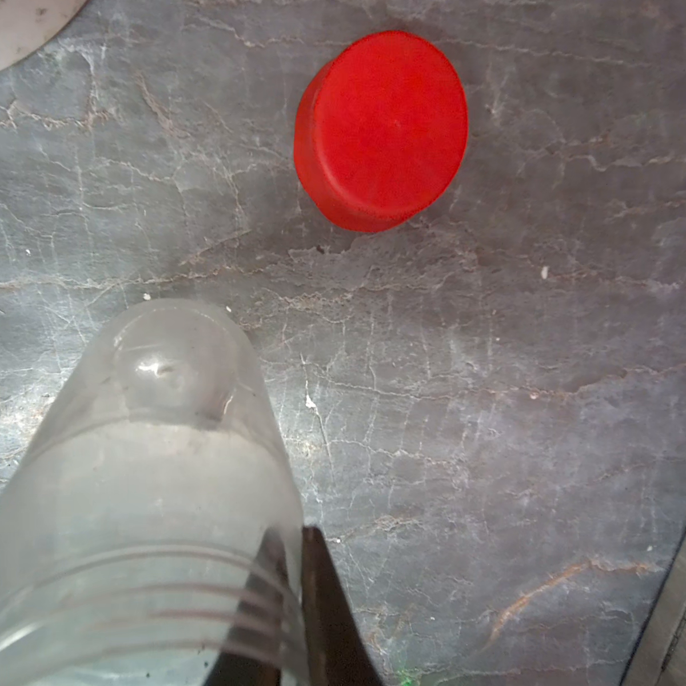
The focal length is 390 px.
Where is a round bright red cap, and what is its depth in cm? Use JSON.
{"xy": [383, 115], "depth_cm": 14.8}
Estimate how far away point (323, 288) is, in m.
0.191
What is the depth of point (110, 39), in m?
0.159
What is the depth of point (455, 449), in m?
0.219
